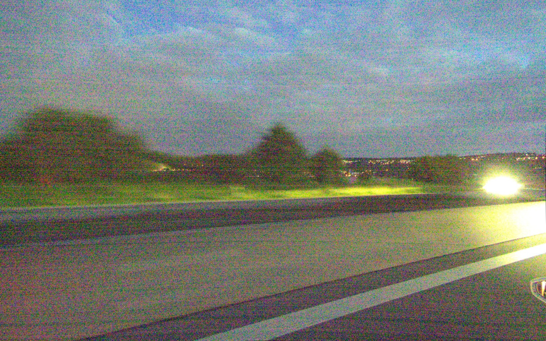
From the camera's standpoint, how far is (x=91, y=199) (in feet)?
65.9

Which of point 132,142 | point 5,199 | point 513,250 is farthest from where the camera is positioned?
point 132,142

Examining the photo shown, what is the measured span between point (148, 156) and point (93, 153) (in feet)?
14.0

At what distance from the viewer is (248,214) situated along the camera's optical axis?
621cm

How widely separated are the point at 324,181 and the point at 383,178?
43.3 ft

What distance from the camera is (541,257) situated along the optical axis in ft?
17.1

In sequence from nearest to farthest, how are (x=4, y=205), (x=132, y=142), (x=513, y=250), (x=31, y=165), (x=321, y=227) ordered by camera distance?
1. (x=321, y=227)
2. (x=513, y=250)
3. (x=4, y=205)
4. (x=31, y=165)
5. (x=132, y=142)

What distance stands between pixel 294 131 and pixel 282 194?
10.3 m

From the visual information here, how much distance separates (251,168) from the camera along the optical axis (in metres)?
30.5

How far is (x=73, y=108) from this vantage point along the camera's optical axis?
23.1 metres

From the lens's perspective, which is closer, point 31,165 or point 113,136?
point 31,165

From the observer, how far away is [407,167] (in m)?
47.2

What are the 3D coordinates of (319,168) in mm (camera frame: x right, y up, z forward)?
(5484, 509, 34812)

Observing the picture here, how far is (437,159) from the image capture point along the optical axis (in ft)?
152

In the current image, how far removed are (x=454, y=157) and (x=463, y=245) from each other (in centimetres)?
5237

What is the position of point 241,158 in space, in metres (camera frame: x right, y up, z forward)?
(-3.52, 1.38, 29.61)

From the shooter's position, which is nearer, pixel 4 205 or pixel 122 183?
pixel 4 205

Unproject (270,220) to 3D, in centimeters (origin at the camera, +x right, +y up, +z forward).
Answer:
(-8, -89, 547)

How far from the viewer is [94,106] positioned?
23.5 m

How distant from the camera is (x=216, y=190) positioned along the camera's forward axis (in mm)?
26983

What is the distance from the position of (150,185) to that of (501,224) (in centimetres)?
2420

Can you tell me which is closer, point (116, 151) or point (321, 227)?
point (321, 227)

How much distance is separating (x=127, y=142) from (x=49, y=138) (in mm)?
5204
